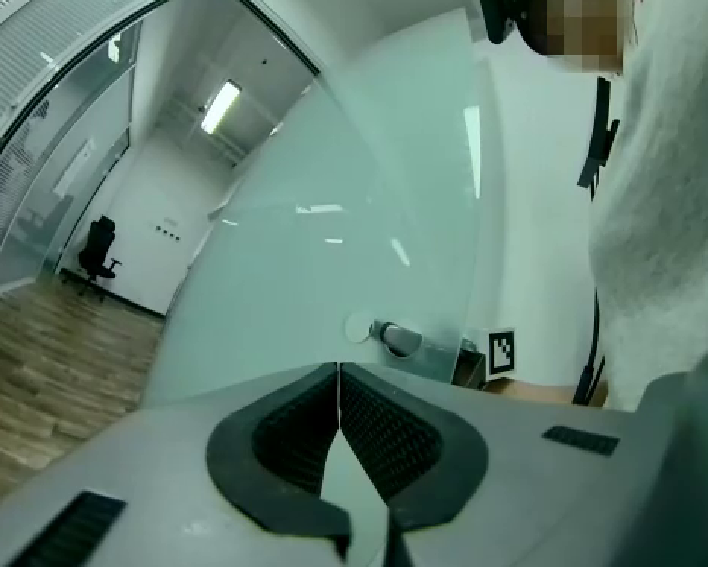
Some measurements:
So how far away from us is pixel (173, 158) in this picture? I need it in m. Answer in a sentence.
=> The depth is 3.01 m.
Depth to the handle at (397, 341), please. I need it in m. Tell me briefly.
=> Close to 0.26 m.
Of pixel (184, 234) and pixel (211, 63), is the latter farther from the camera? True or false?
=> false
Work out which of pixel (237, 110) and pixel (287, 82) is closer to the camera. Answer in a sentence.
=> That's pixel (287, 82).
What's the distance to pixel (225, 55) from the camera position? I need it in m. Tell me briefly.
=> Somewhere near 1.90 m.
Give me the depth of pixel (172, 78). I need it in m. Tell me briefly.
=> 1.83 m from the camera.
